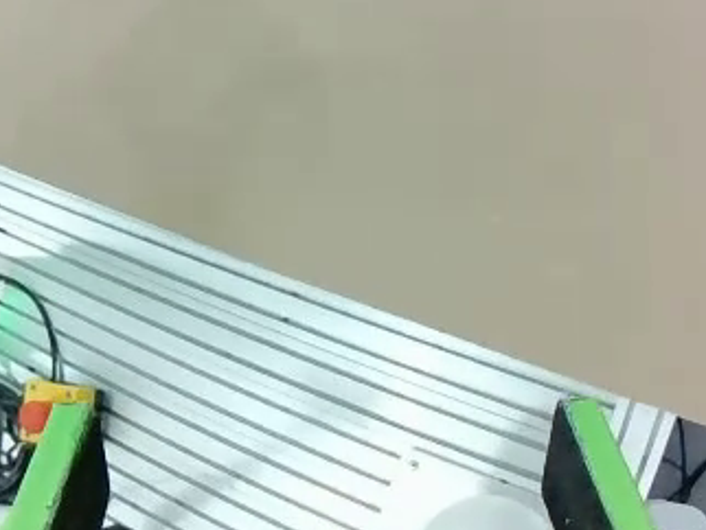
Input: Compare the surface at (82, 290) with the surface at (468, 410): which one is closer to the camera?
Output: The surface at (468, 410)
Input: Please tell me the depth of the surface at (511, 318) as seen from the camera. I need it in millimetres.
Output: 644 mm
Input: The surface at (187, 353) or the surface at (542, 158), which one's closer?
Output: The surface at (542, 158)
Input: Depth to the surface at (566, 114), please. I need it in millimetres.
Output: 650 mm
